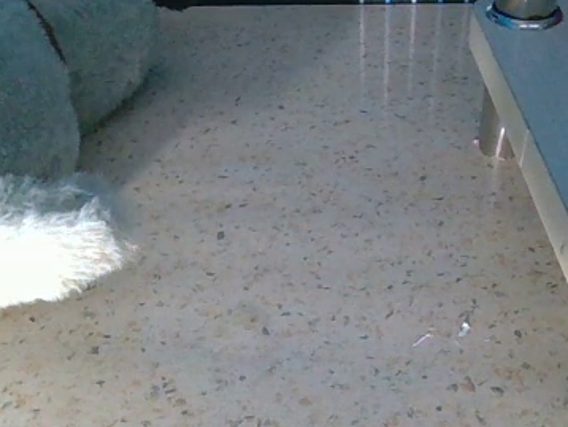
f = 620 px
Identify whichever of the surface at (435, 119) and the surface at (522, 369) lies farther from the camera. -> the surface at (435, 119)
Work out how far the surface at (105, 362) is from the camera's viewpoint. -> approximately 8.6 inches
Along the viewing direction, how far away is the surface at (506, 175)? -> approximately 11.0 inches
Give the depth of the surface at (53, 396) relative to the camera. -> approximately 8.2 inches
